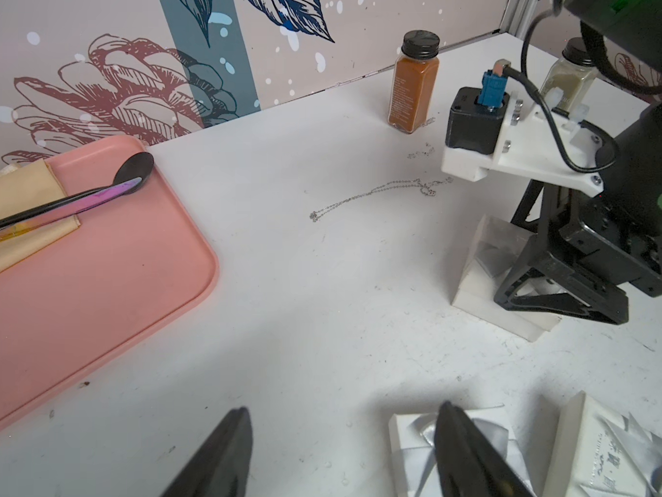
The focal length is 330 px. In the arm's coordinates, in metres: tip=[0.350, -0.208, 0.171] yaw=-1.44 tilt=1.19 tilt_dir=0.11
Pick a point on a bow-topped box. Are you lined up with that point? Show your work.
Bow-topped box: at (624, 483)
Spot straight below the gripper: (336, 487)
Gap right in the image ≈ 0.165 m
Gap up in the image ≈ -0.003 m
Image right, in the arm's axes = (cos(yaw), sin(yaw)) = (cos(-1.44), sin(-1.44)) = (0.130, -0.991)
Image up, in the arm's axes = (-sin(yaw), cos(yaw)) = (0.991, 0.130)
Move = gap right · image right + gap up · image up = 0.165 · (0.130, -0.991) + (-0.003) · (0.991, 0.130) = (0.018, -0.164) m
New position = tip + move = (0.350, -0.208) + (0.018, -0.164) = (0.368, -0.372) m
Length of the move = √(0.018² + (-0.164)²) = 0.165 m
Lined up (within 0.02 m)? 0.165 ≥ 0.02, so no
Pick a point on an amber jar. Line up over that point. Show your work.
Amber jar: at (417, 62)
Spot straight below the gripper: (336, 487)
Gap right in the image ≈ 0.092 m
Gap up in the image ≈ 0.369 m
Image right, in the arm's axes = (cos(yaw), sin(yaw)) = (cos(-1.44), sin(-1.44)) = (0.130, -0.991)
Image up, in the arm's axes = (-sin(yaw), cos(yaw)) = (0.991, 0.130)
Move = gap right · image right + gap up · image up = 0.092 · (0.130, -0.991) + 0.369 · (0.991, 0.130) = (0.378, -0.043) m
New position = tip + move = (0.350, -0.208) + (0.378, -0.043) = (0.728, -0.251) m
Length of the move = √(0.378² + (-0.043)²) = 0.380 m
Lined up already (within 0.02 m)? 0.380 ≥ 0.02, so no
